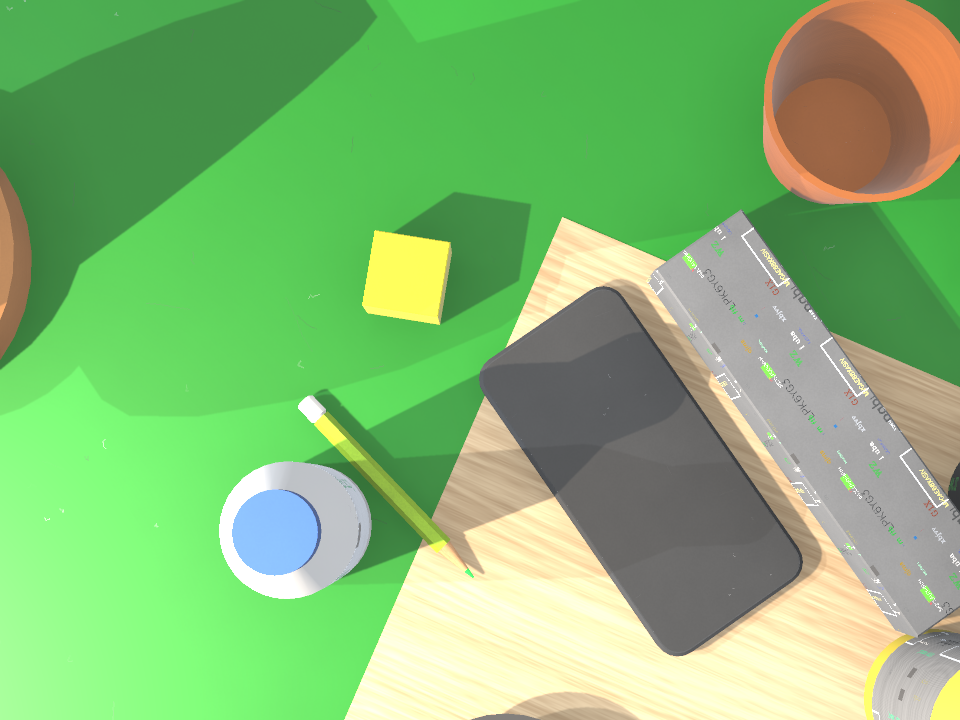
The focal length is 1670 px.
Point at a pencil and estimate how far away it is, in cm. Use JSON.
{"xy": [381, 481], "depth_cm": 69.8}
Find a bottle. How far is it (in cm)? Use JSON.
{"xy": [294, 528], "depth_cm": 58.2}
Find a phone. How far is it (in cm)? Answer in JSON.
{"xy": [640, 471], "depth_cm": 69.7}
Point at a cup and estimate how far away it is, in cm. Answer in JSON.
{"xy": [862, 102], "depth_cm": 71.4}
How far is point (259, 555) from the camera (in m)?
0.58
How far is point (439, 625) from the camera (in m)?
0.70
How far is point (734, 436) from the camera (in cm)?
70.7
